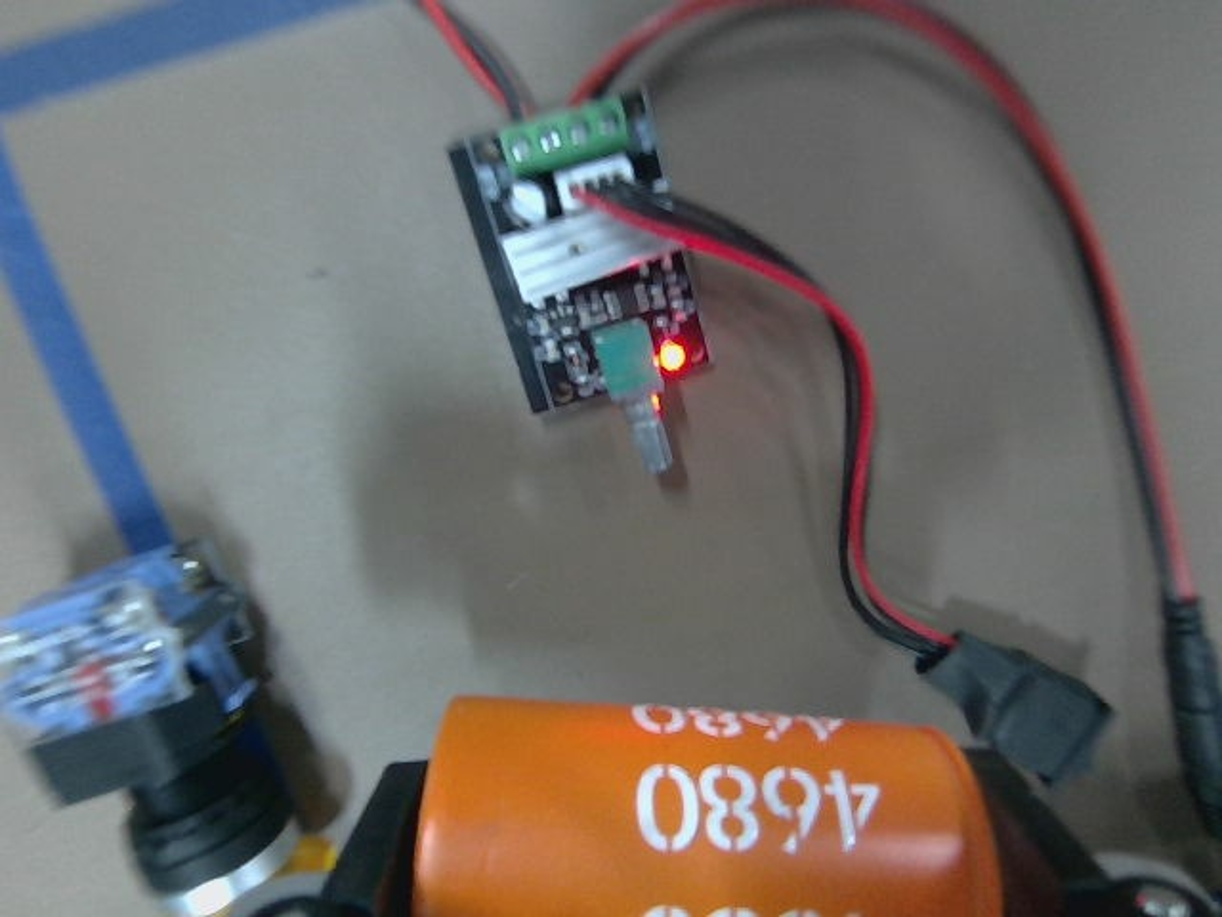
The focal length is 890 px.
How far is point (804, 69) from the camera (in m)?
0.156
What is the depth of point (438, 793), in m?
0.122
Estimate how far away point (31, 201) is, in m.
0.159
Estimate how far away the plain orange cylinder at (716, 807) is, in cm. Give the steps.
Real size: about 7.9 cm
Edge pixels: (422, 807), (984, 807)
Apparent size = 984 - 422 = 562 px
Depth = focal length * real size / apparent size = 890 * 7.9 / 562 = 12.5 cm
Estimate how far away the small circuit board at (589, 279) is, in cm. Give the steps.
Real size: about 5.0 cm
Edge pixels: (544, 114), (623, 404)
Apparent size = sqrt((623 - 544)^2 + (404 - 114)^2) = 301 px
Depth = focal length * real size / apparent size = 890 * 5.0 / 301 = 14.8 cm
